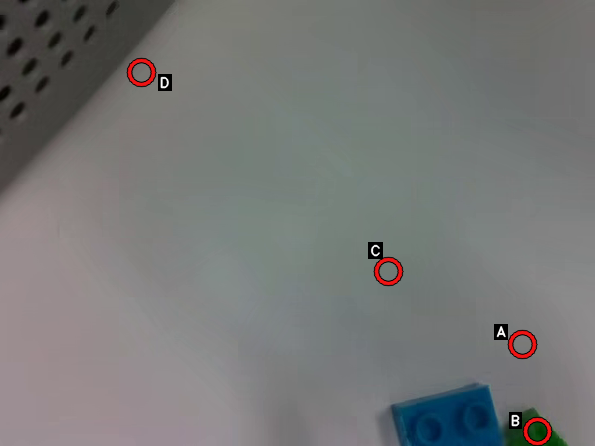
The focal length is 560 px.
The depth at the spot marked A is 20 centimetres.
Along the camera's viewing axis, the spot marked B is 18 centimetres out.
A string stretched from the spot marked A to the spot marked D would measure 17 centimetres.
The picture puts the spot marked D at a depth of 21 centimetres.
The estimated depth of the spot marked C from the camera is 20 centimetres.
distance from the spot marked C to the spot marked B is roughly 7 centimetres
